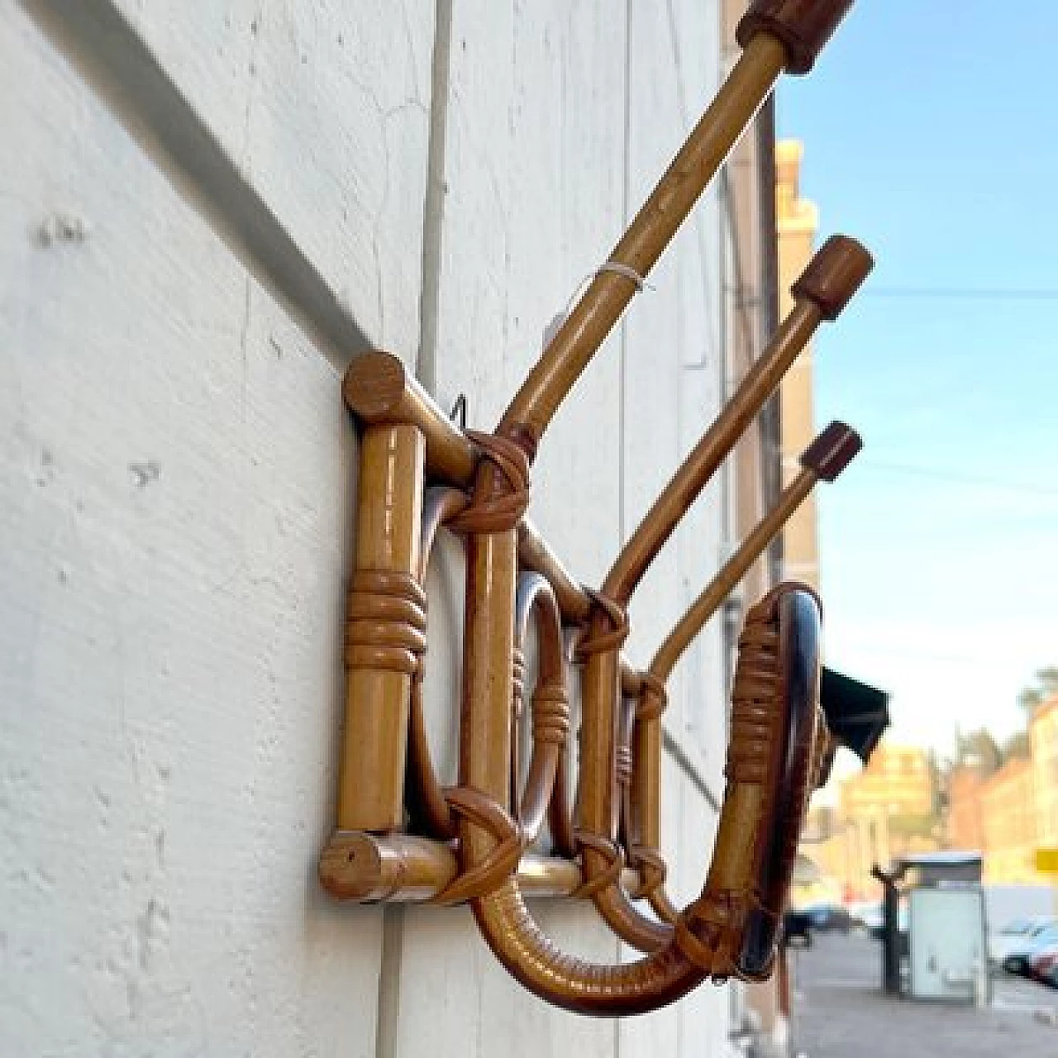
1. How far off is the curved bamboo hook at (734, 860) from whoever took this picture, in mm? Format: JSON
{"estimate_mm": 736}
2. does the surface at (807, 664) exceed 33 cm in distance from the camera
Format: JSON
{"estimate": true}
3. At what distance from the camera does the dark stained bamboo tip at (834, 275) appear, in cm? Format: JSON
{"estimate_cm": 98.8}
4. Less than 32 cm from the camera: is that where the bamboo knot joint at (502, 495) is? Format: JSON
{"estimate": false}
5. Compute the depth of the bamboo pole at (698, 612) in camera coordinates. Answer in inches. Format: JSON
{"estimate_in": 48.9}
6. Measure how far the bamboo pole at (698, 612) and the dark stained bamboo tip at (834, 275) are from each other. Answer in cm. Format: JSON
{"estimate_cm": 30.7}
